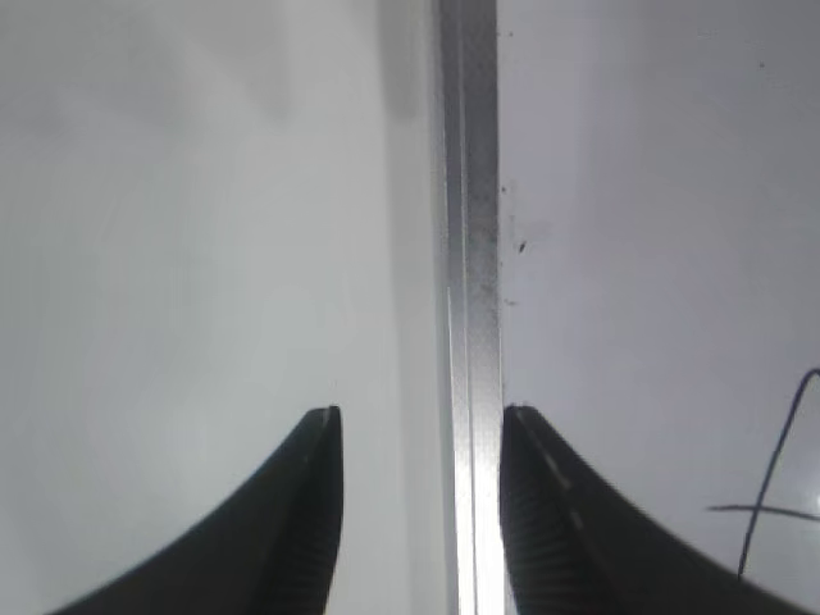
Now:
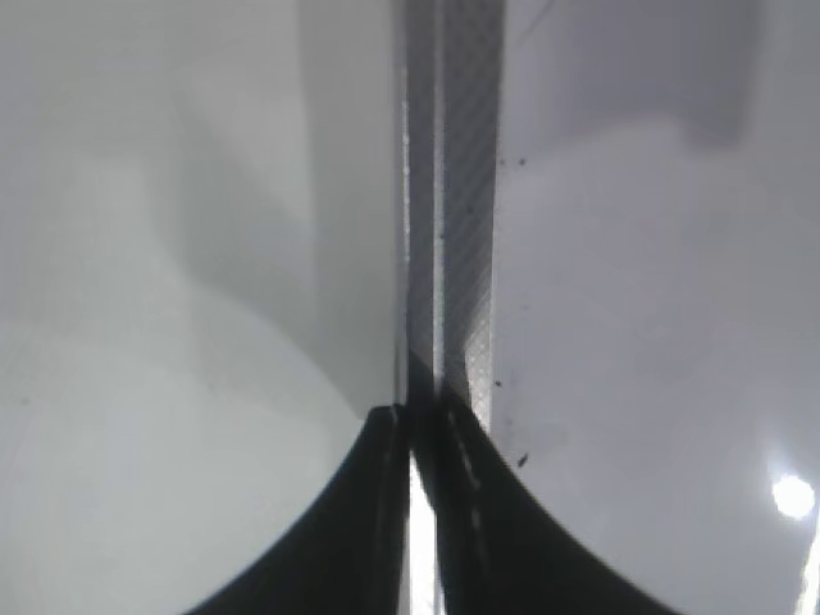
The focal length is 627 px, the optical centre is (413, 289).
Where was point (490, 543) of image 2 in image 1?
on the gripper
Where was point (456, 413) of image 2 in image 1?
on the gripper
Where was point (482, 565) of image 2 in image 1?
on the gripper
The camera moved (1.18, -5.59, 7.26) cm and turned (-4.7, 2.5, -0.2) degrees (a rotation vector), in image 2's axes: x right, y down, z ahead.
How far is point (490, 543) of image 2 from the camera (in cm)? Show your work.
In image 1: it moves with the camera, so can't triangulate
Depth ≈ 7.4 cm
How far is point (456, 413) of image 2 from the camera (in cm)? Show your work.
In image 1: it moves with the camera, so can't triangulate
Depth ≈ 11.0 cm
